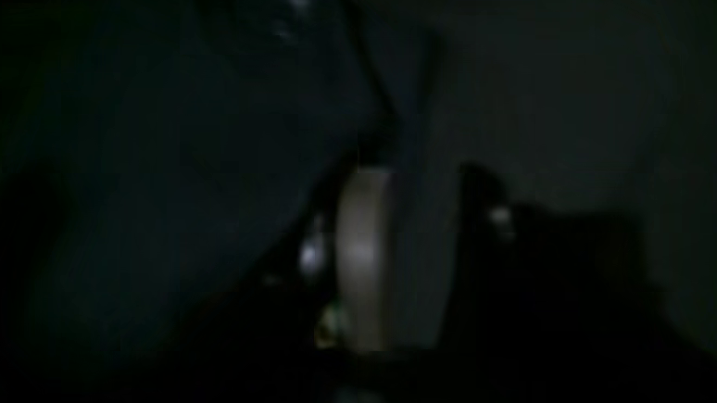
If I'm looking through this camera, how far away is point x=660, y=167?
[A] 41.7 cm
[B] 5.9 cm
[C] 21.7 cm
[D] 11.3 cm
[C]
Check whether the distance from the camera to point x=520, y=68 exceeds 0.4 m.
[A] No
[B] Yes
[A]
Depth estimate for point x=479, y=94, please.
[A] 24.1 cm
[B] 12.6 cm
[A]
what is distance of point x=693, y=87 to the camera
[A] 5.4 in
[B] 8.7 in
[B]
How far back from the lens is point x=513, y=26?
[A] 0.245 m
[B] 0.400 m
[A]
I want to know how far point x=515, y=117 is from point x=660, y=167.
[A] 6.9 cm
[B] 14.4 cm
[A]
